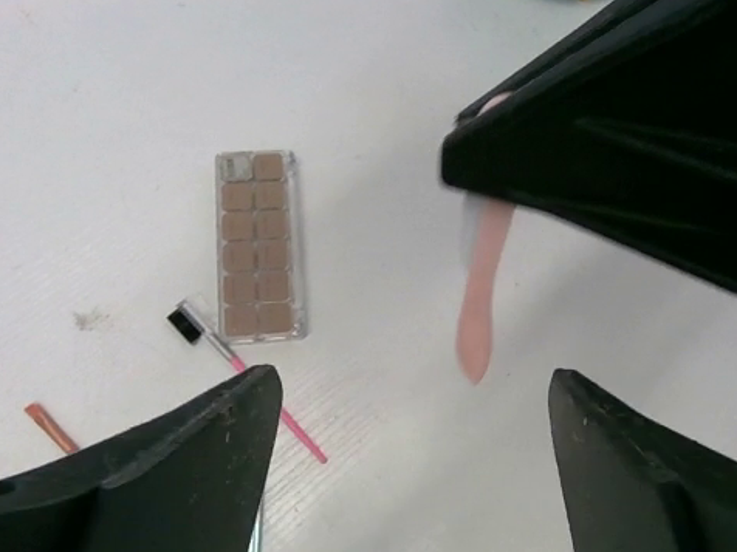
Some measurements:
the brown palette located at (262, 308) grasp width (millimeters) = 49
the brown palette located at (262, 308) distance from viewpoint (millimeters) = 371
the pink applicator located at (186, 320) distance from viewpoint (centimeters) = 36.9
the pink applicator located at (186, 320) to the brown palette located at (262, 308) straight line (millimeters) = 47
